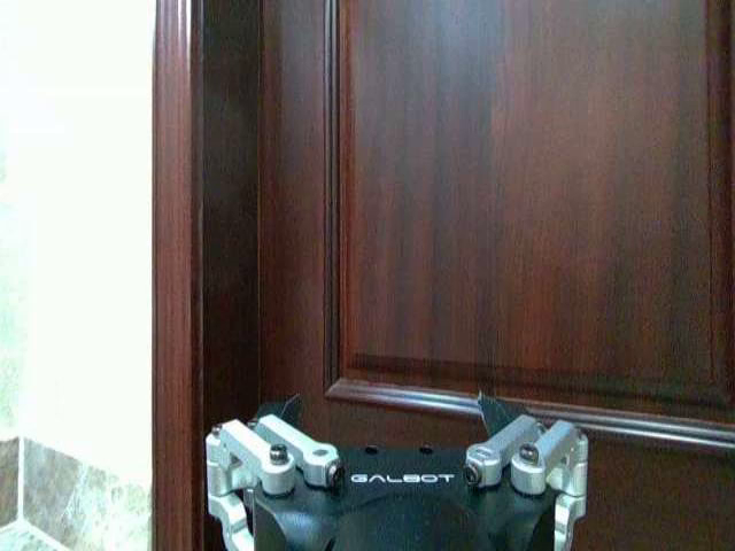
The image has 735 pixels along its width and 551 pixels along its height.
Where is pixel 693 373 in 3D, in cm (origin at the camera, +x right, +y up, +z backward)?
(28.2, -6.2, -32.6)

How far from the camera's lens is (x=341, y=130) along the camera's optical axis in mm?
494

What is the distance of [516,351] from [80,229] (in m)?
0.673

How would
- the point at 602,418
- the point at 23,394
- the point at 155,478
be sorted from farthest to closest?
the point at 23,394 > the point at 155,478 > the point at 602,418

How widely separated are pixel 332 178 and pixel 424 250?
0.149m

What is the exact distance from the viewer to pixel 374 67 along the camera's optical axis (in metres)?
0.473

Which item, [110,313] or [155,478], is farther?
[110,313]

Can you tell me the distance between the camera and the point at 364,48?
0.479m

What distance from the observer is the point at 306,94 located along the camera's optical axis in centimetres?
51.9

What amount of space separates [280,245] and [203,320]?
0.128 meters

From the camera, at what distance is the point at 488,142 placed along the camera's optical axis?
1.338 feet

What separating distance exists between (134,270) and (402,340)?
1.287 ft

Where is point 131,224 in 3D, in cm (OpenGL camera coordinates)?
(-35.0, 6.1, -54.3)

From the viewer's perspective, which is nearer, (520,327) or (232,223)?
(520,327)

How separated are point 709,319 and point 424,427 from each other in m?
0.276

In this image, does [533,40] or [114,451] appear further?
[114,451]

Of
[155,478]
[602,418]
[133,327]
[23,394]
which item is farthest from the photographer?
[23,394]

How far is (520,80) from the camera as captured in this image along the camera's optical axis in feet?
1.290

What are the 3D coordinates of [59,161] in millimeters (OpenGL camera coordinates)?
(-542, 154, -646)

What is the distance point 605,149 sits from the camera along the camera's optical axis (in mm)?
358

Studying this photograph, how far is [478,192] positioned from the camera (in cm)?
41.3

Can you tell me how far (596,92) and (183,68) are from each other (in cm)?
46.8

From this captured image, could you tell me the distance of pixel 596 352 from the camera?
359 millimetres
